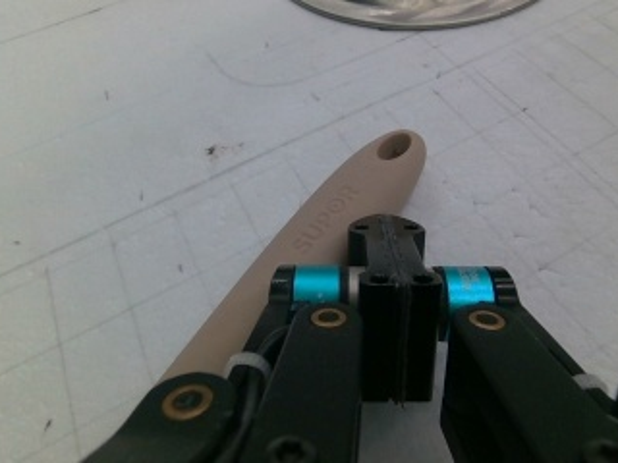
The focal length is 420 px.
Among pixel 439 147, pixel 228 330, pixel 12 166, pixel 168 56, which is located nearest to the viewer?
pixel 228 330

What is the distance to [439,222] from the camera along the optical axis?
0.391 ft

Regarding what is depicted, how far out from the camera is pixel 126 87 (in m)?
0.170

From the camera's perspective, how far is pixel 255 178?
13.7 centimetres

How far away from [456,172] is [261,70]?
0.087m

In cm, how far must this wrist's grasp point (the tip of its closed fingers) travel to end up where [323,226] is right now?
2.4

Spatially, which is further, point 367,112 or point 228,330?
point 367,112

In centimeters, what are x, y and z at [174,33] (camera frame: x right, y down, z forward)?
(-5.8, -8.6, 18.6)

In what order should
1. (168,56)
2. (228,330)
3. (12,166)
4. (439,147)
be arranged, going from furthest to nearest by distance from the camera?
(168,56), (12,166), (439,147), (228,330)

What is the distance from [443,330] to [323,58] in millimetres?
127

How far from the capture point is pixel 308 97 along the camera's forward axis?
0.506ft

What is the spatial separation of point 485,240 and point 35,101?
0.576ft

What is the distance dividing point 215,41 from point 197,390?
0.529 ft

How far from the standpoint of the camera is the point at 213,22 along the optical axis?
0.616ft

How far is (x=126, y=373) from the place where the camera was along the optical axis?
4.29 inches

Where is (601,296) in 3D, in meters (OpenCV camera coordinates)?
(0.075, 0.017, 0.102)

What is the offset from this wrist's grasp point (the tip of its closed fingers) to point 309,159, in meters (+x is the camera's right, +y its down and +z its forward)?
(-0.018, -0.031, 0.026)

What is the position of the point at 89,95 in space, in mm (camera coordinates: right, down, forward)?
(-85, -53, 171)

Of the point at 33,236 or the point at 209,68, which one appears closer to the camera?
the point at 33,236

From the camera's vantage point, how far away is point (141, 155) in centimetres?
14.9

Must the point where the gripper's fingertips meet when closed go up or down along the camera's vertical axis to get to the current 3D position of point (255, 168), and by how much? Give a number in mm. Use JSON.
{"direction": "up", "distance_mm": 28}

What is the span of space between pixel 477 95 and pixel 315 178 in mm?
66

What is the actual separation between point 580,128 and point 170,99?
0.146 meters

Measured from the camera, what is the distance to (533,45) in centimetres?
15.4

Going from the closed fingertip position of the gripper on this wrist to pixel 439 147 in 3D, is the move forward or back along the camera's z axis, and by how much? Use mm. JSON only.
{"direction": "forward", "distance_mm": 22}

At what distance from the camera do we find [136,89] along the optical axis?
0.169 m

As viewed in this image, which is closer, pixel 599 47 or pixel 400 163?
pixel 400 163
